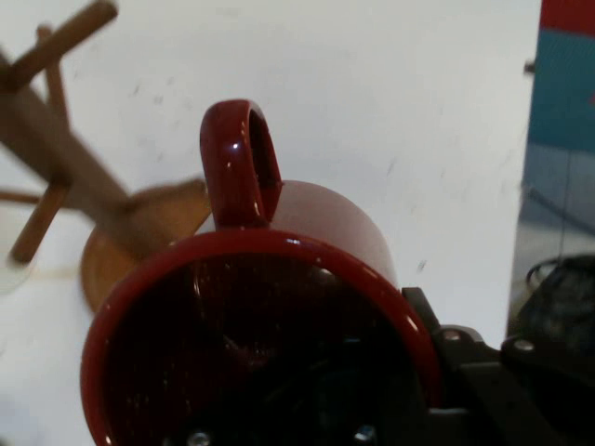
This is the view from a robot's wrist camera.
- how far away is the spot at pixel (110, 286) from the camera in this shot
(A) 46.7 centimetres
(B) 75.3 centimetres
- A
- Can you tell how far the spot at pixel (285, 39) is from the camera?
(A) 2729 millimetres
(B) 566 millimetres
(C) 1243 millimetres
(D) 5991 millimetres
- B
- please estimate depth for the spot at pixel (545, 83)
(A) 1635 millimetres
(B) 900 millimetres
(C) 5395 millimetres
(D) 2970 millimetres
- B
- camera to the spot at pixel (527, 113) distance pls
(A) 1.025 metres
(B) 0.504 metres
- B
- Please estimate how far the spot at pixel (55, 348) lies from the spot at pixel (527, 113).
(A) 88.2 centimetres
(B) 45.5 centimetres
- B
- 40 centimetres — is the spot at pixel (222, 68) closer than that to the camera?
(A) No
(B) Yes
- A
